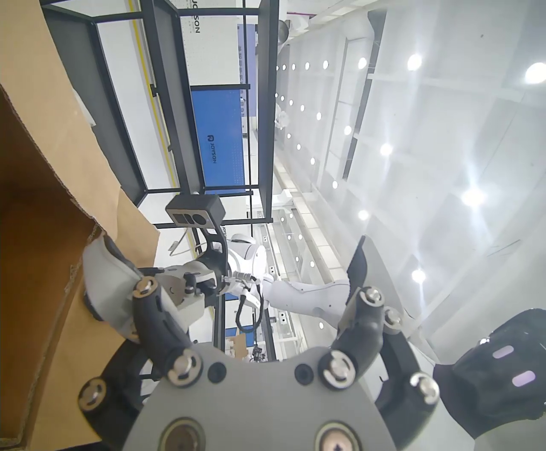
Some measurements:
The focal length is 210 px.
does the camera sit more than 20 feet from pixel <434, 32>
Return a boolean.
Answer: False
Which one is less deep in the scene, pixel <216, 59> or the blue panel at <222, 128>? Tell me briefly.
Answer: Pixel <216, 59> is nearer.
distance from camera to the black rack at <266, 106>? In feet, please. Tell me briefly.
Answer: I'd say 2.3 feet.
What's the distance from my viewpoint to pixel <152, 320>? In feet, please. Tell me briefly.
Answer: Maybe 0.2 feet.
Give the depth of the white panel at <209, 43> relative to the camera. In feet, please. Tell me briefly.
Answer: That's 6.9 feet.
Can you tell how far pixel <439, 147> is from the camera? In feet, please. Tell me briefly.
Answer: Roughly 10.5 feet from the viewpoint.
